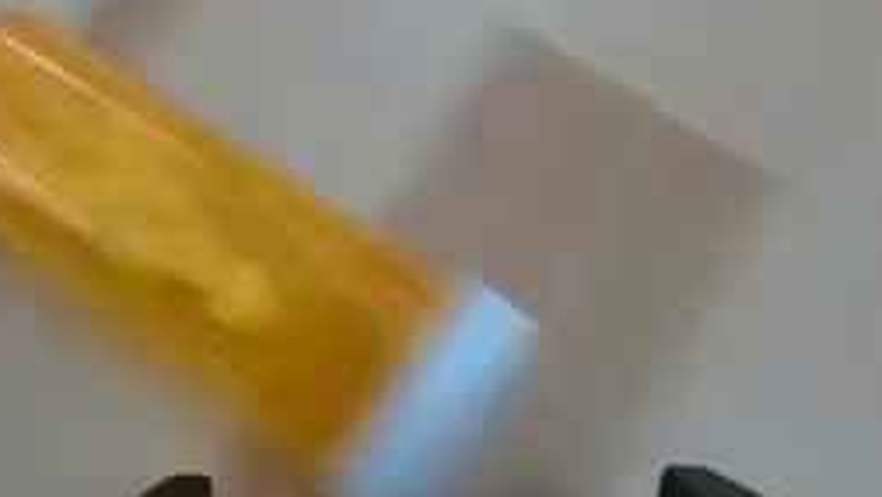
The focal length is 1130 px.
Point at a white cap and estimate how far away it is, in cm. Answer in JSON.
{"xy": [442, 397], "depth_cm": 11.2}
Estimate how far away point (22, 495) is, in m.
0.124
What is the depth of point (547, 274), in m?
0.135
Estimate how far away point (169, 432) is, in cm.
12.7
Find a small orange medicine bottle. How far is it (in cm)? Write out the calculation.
Location: (365, 355)
Endpoints: (143, 345), (275, 173)
Apparent span = √((275 - 143)² + (345 - 173)²) = 217 px
Real span ≈ 2.3 cm
Distance = focal length · real span / apparent span = 1130 · 2.3 / 217 = 12.0 cm
